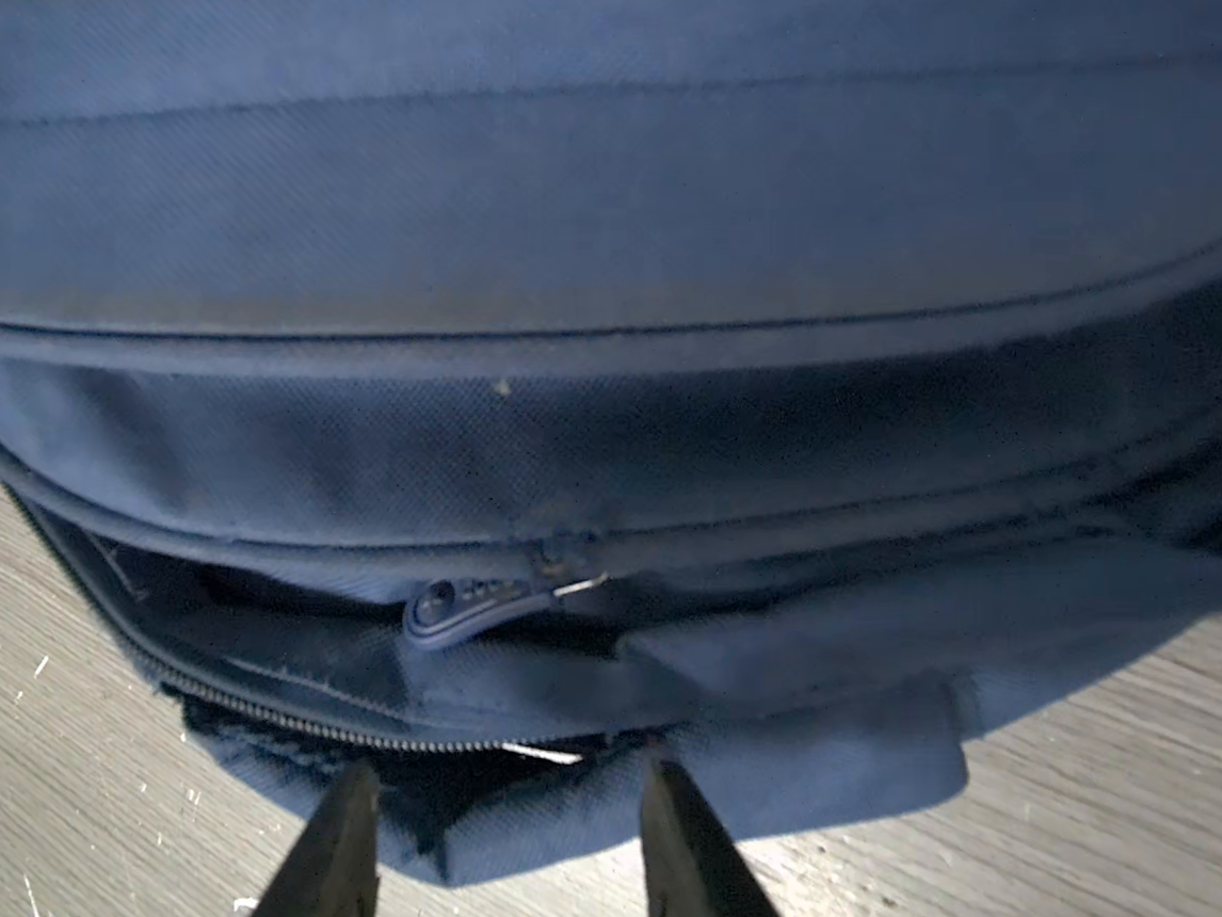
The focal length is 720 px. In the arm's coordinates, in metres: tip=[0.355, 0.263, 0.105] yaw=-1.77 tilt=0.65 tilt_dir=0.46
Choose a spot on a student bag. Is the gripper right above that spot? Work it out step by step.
Student bag: at (533, 187)
Going straight down, the gripper lands at: (661, 617)
Offset right in the picture ≈ 0.008 m (measured in the arm's xy plane; from this camera angle, the point appears left of the landing spot)
Offset up in the picture ≈ 0.072 m
Picture right, in the arm's axes = (cos(yaw), sin(yaw)) = (cos(-1.77), sin(-1.77)) = (-0.198, -0.980)
Picture up, in the arm's axes = (-sin(yaw), cos(yaw)) = (0.980, -0.198)
Move = offset right * picture right + offset up * picture up = 0.008 * (-0.198, -0.980) + 0.072 * (0.980, -0.198) = (0.069, -0.022) m
Goal = tip + move = (0.355, 0.263) + (0.069, -0.022) = (0.424, 0.241) m
Distance to move = sqrt(0.069^2 + (-0.022)^2) = 0.072 m
Lined up (within 0.02 m)? 0.072 >= 0.02, so no
